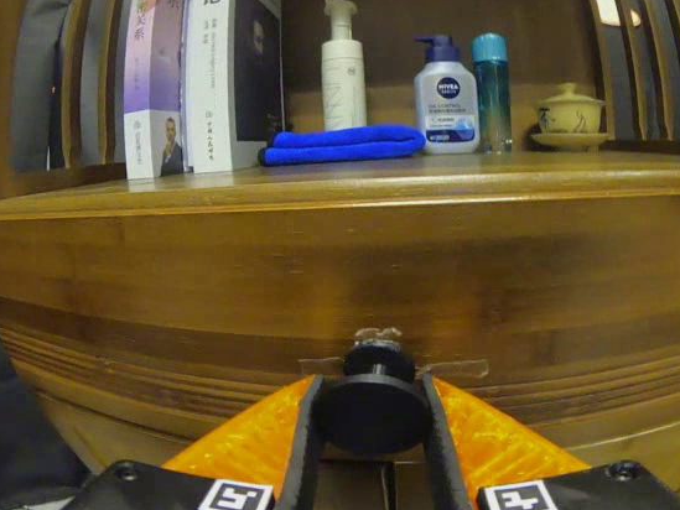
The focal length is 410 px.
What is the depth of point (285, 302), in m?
0.149
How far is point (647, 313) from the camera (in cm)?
13.9
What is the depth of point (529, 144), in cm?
48.3
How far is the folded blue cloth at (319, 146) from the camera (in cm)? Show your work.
True size ≈ 13.9 cm
Opposite edges: (262, 150), (424, 139)
Apparent size = √((424 − 262)² + (150 − 139)²) = 162 px
Depth = focal length × true size / apparent size = 410 × 13.9 / 162 = 35.2 cm
